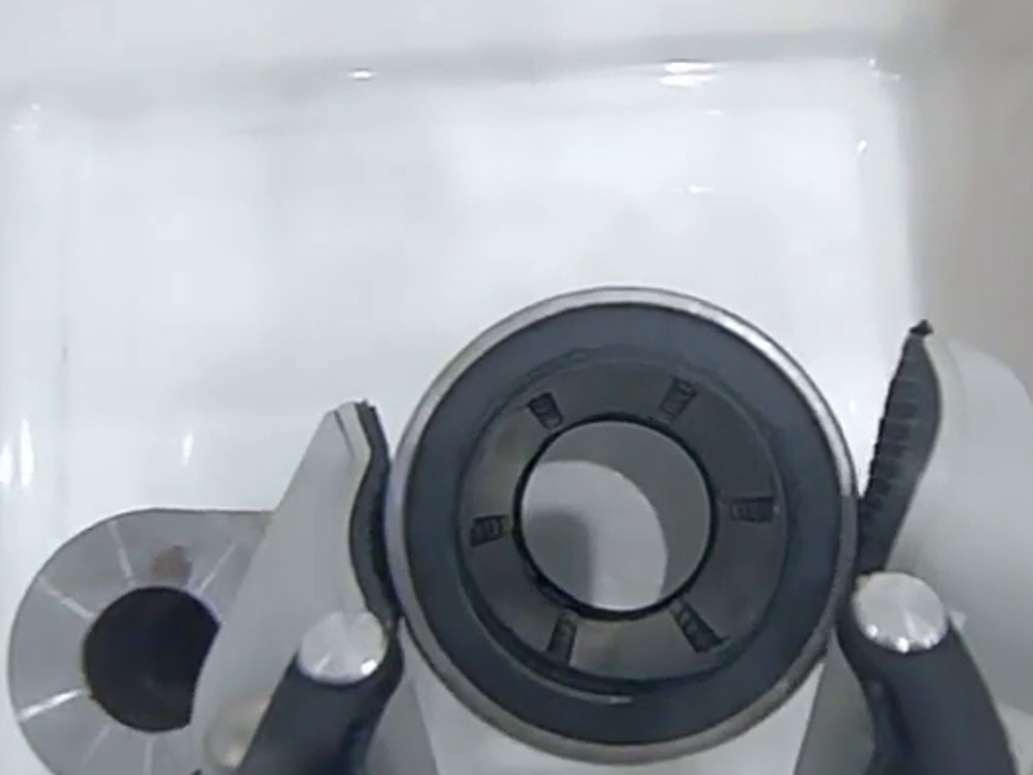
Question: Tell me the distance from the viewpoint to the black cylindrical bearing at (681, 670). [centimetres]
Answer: 9.8cm

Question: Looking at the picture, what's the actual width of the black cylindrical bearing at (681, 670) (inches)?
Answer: 1.9in

